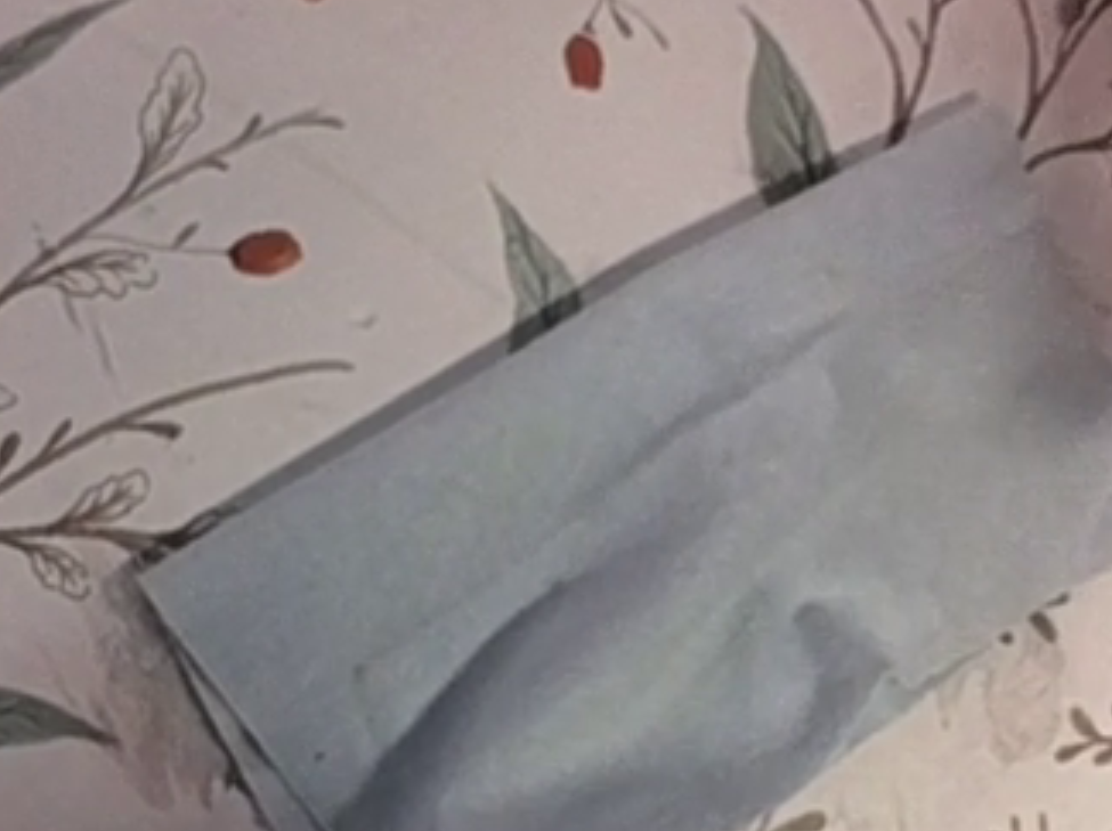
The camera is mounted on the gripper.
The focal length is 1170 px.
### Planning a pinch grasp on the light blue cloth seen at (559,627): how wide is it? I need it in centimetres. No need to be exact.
Approximately 6 cm.

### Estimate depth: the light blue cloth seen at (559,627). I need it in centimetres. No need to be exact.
Approximately 14 cm.

